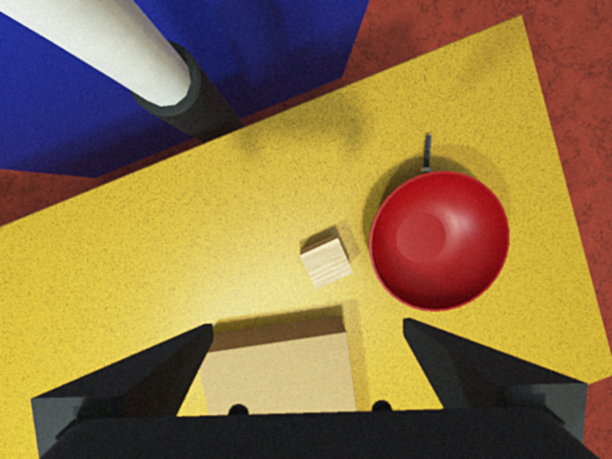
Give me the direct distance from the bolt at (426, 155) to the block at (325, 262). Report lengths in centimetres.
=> Around 19.8 centimetres.
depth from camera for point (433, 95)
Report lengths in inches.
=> Around 13.8 inches.
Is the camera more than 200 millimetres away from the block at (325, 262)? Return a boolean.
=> True
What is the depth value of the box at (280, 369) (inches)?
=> Around 13.4 inches.
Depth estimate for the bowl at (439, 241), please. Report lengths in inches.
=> Around 14.6 inches.
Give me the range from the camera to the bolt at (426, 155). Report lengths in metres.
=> Around 0.352 metres.
